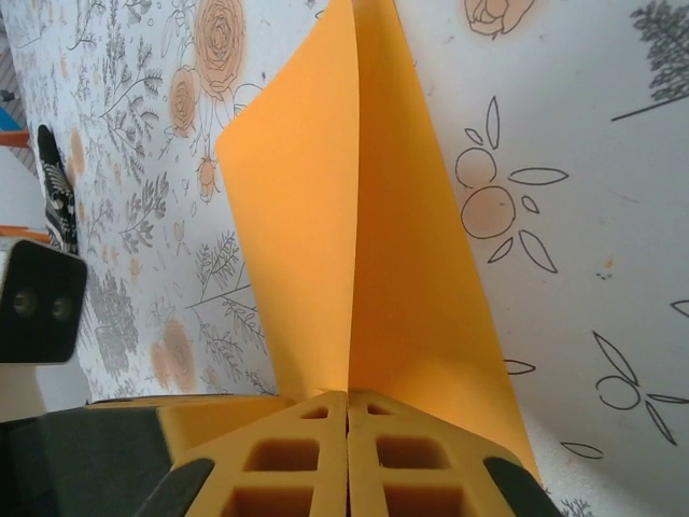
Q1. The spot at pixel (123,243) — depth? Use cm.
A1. approx. 29.7 cm

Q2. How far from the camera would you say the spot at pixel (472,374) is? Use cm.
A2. approx. 9.9 cm

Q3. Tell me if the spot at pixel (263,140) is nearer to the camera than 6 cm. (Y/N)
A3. N

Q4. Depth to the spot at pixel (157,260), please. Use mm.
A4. approx. 249 mm

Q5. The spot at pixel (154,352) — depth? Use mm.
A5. approx. 284 mm

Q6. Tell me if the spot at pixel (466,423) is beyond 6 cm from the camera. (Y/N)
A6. Y

